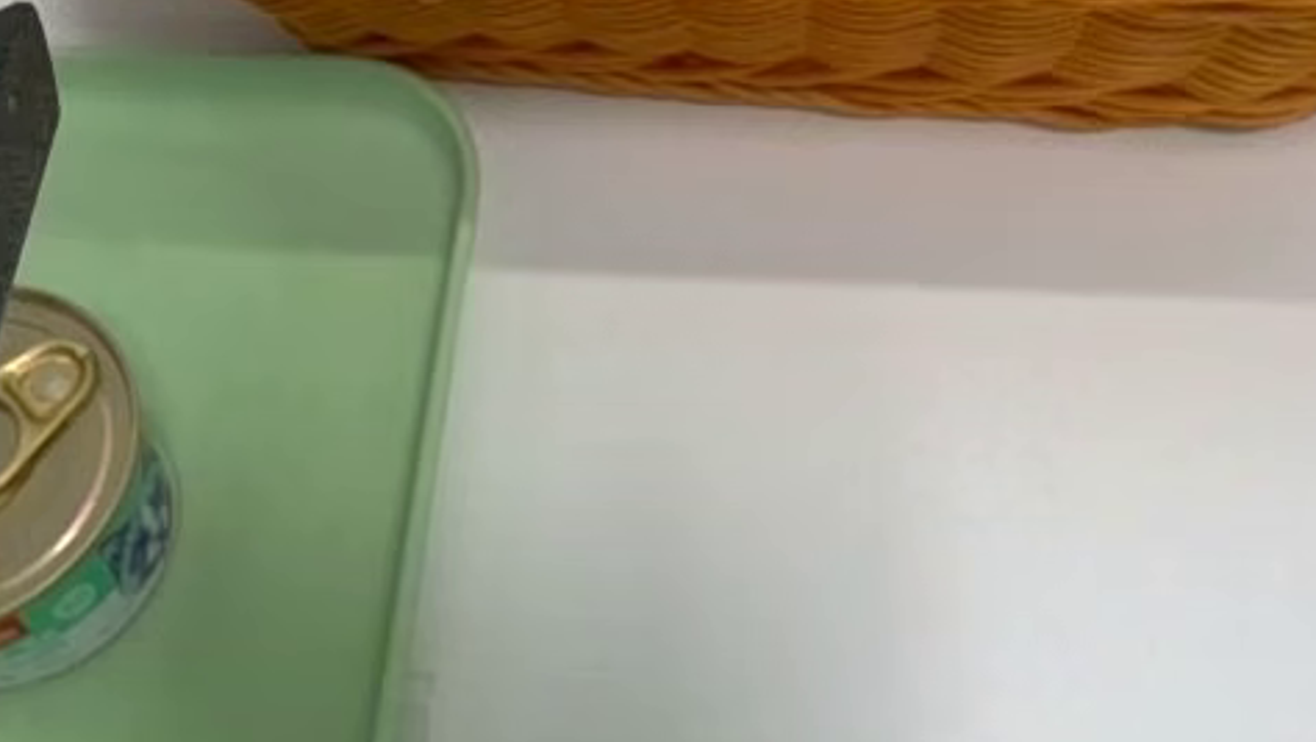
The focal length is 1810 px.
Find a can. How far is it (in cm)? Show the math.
Pixel: (51, 487)
Endpoints: (19, 685), (113, 334)
Size in pixels = sqrt((113 - 19)^2 + (685 - 334)^2) = 363 px
Real size: about 6.3 cm
Distance = focal length * real size / size in pixels = 1810 * 6.3 / 363 = 31.4 cm
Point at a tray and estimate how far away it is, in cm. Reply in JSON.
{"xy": [229, 685], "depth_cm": 32.0}
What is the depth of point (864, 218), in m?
0.368
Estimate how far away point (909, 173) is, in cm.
37.3
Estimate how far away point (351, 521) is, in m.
0.336
